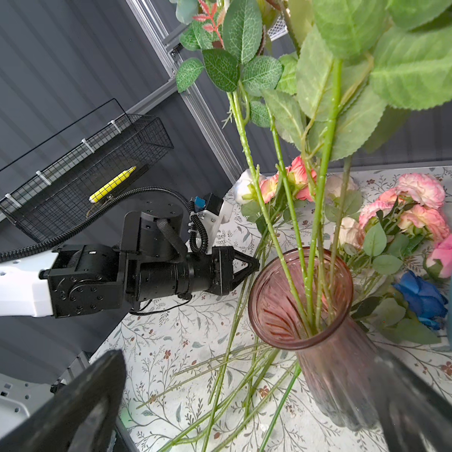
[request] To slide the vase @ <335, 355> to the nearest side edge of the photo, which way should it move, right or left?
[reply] right
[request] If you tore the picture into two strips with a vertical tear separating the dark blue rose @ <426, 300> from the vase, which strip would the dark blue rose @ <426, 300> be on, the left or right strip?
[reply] right
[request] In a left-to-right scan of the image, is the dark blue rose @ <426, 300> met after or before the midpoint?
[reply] after
